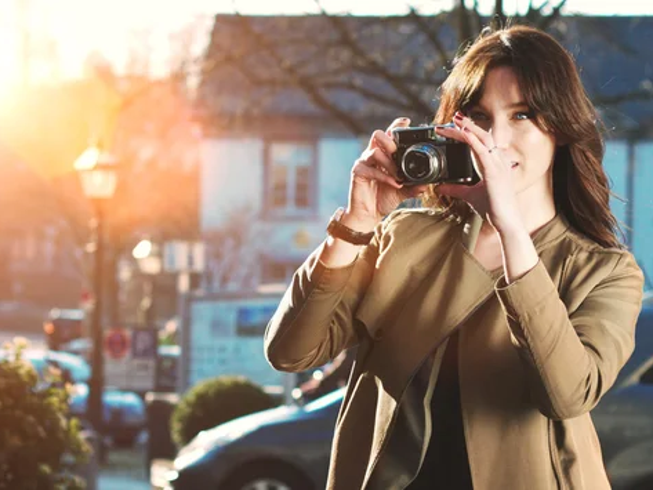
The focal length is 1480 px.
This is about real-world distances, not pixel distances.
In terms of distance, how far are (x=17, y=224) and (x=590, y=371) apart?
57547 mm

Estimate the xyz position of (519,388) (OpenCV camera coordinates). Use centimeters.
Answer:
(34, 25, 261)

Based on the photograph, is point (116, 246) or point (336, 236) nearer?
point (336, 236)

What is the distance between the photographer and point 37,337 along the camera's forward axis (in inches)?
2283

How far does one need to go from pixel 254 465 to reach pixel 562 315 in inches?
260

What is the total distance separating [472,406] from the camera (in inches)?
102

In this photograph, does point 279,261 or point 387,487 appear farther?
point 279,261

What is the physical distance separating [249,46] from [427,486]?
13748mm

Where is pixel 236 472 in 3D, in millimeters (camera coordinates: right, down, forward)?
(-543, 1379, 8966)

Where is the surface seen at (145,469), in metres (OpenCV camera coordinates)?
(-2.23, 2.77, 18.20)

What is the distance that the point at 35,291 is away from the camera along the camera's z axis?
234 feet

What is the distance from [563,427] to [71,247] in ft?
165

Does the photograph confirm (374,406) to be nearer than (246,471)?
Yes

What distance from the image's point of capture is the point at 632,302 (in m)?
2.69

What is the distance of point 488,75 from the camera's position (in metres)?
2.74

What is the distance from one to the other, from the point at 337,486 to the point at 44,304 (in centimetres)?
6927

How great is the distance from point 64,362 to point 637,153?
1694cm

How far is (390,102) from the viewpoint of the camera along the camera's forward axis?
14159 millimetres

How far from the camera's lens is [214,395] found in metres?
14.5

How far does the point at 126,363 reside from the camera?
2918 centimetres

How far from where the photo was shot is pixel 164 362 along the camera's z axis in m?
23.6

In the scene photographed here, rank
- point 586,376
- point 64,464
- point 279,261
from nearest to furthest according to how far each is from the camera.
point 586,376
point 64,464
point 279,261

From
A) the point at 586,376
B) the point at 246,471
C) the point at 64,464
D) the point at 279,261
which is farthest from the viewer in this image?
the point at 279,261
